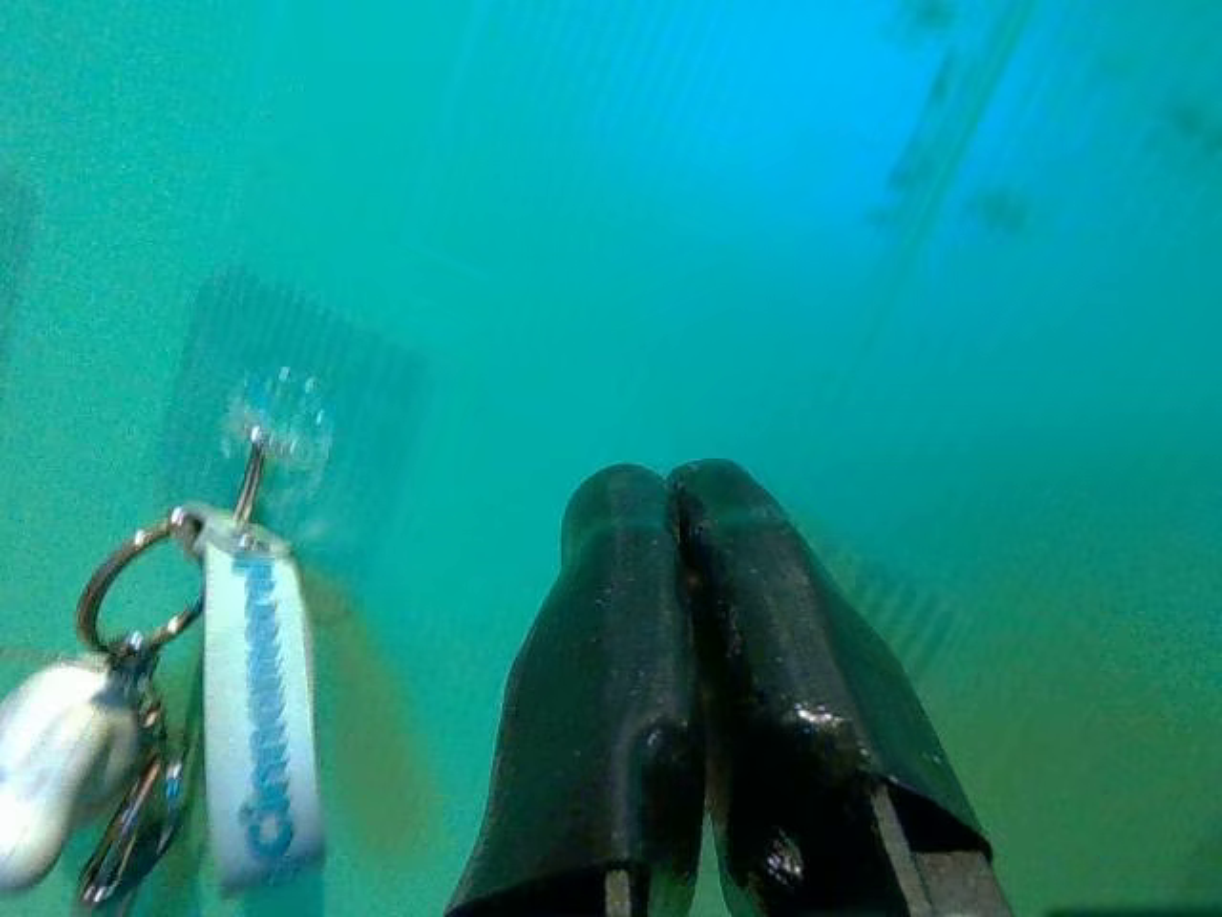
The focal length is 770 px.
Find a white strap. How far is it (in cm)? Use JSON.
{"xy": [264, 810], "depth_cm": 11.0}
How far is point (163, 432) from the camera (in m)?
0.149
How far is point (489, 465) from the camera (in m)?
0.128
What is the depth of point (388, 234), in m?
0.132
